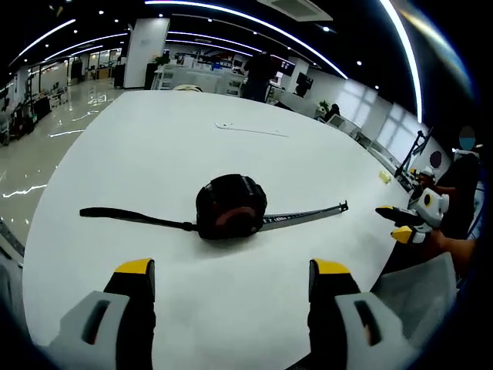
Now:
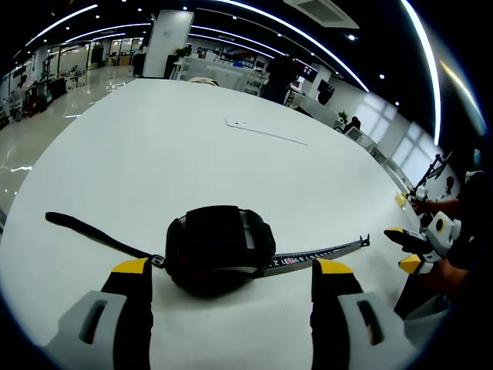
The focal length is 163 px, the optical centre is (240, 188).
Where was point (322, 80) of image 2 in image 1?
[300, 73]
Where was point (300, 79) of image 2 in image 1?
[278, 74]
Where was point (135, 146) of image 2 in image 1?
[148, 151]
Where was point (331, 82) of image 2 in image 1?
[309, 74]
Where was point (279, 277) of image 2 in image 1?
[273, 231]
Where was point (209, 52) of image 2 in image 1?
[187, 57]
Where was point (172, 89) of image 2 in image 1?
[160, 100]
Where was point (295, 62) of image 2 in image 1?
[272, 59]
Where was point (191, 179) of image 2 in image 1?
[199, 170]
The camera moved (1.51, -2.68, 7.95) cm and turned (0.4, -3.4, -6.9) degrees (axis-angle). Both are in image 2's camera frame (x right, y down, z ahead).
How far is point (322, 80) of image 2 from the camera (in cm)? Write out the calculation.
In image 1: (300, 73)
Lens distortion: too large to triangulate
Depth by eye ~ 315.8 cm
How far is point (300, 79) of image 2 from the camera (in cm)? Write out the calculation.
In image 1: (278, 74)
Lens distortion: too large to triangulate
Depth by eye ~ 304.4 cm
